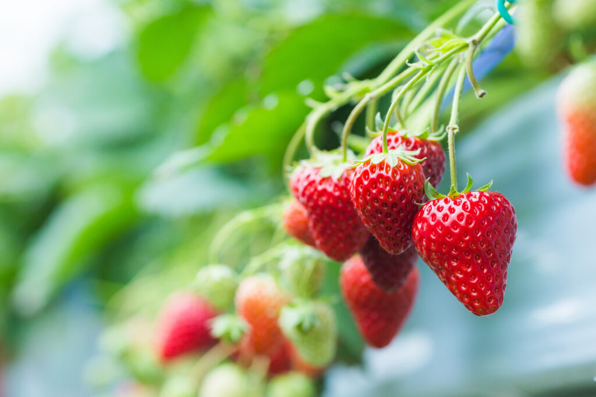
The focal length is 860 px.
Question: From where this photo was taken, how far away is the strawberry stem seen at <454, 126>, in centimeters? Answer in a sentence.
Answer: In camera coordinates, the strawberry stem seen at <454, 126> has a depth of 28.0 cm.

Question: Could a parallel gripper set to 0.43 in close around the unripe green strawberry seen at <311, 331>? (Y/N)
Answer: N

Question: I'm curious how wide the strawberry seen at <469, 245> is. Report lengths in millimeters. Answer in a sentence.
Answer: A gripper closing on the strawberry seen at <469, 245> needs an opening of about 32 mm.

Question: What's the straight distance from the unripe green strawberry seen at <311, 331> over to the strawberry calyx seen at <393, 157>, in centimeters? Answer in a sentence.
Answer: The distance of the unripe green strawberry seen at <311, 331> from the strawberry calyx seen at <393, 157> is about 13.9 cm.

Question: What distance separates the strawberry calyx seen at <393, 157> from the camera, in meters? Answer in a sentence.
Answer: The range from the camera to the strawberry calyx seen at <393, 157> is 0.294 m.

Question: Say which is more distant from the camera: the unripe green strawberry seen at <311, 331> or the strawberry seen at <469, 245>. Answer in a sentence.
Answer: Seen from the camera, of the unripe green strawberry seen at <311, 331> and the strawberry seen at <469, 245> the further one is the unripe green strawberry.

